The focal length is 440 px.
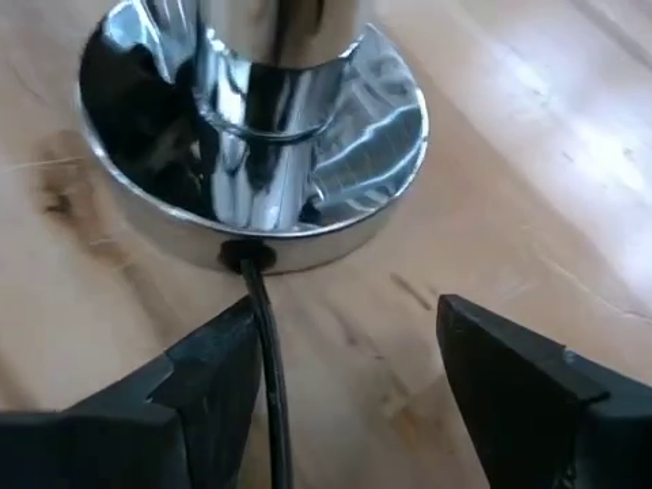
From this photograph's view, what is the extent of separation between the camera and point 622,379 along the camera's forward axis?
2.60 inches

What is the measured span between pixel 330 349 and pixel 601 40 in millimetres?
196

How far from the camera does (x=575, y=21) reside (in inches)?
8.08

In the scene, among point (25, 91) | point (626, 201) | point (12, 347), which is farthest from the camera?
point (626, 201)

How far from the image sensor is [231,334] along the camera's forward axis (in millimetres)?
81

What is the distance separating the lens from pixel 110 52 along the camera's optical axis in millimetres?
109

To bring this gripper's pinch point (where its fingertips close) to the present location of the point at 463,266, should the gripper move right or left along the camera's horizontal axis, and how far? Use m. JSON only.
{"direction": "right", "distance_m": 0.032}

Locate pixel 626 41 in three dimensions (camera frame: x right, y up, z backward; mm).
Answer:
(140, 94, -208)

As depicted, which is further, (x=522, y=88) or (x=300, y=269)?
(x=522, y=88)

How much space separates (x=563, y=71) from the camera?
18.5cm

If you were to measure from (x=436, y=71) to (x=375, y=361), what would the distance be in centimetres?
11.3

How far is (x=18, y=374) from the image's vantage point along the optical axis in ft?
0.297

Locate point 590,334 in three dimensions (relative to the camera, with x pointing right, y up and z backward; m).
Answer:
(0.075, -0.026, -0.127)

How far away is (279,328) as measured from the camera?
0.356ft

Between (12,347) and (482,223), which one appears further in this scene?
(482,223)

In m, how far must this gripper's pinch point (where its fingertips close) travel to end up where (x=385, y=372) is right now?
0.014

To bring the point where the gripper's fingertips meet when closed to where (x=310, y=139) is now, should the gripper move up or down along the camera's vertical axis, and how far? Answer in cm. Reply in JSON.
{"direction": "up", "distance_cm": 4.5}

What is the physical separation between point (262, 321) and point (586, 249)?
0.354ft

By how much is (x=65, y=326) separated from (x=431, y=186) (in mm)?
107

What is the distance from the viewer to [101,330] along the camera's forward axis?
0.098 metres

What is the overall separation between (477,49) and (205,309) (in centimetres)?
14.8

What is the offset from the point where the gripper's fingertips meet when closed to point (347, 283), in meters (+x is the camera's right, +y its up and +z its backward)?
(-0.002, 0.009, -0.009)

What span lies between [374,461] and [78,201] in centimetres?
9.6

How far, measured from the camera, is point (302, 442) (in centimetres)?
9.8

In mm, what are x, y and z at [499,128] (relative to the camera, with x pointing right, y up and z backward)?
(62, 41, -160)

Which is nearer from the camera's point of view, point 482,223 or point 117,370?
point 117,370

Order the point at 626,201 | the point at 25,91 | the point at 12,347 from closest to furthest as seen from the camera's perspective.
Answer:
the point at 12,347 < the point at 25,91 < the point at 626,201
